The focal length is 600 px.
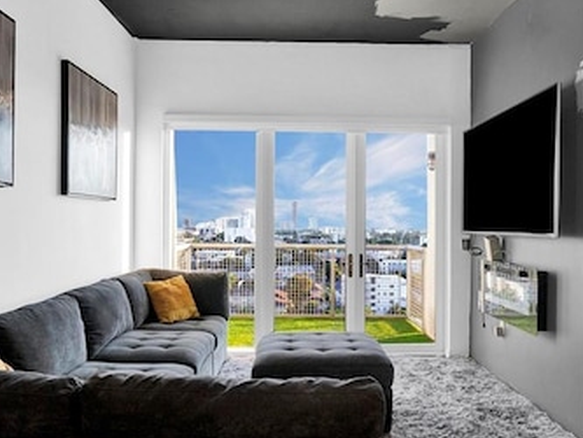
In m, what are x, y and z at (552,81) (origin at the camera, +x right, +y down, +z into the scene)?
(1.64, -0.86, 3.77)

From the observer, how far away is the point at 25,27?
326 centimetres

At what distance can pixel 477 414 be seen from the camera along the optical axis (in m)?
3.75

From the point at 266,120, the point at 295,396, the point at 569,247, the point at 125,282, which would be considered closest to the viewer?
the point at 295,396

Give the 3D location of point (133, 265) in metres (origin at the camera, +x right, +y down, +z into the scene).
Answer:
(-1.40, 0.41, 5.41)

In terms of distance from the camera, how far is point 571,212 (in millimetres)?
3482

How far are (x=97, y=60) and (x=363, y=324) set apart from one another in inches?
126

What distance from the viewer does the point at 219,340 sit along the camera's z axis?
4.28 metres

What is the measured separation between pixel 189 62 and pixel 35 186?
97.0 inches

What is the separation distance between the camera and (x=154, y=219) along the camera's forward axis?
215 inches

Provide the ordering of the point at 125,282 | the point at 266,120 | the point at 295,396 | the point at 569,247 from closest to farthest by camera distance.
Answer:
the point at 295,396 < the point at 569,247 < the point at 125,282 < the point at 266,120

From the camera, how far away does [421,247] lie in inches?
221

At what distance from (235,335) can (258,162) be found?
163 centimetres

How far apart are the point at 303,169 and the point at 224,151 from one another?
0.75 meters

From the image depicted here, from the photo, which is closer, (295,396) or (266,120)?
(295,396)

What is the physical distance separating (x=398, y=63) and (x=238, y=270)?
2.39 metres

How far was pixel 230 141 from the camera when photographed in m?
5.61

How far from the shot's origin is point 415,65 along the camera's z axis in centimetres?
551

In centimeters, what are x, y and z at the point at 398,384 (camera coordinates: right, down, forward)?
(80, 124, 448)

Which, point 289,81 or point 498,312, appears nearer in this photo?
point 498,312

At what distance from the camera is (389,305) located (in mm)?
5625

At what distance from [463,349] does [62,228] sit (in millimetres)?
3631
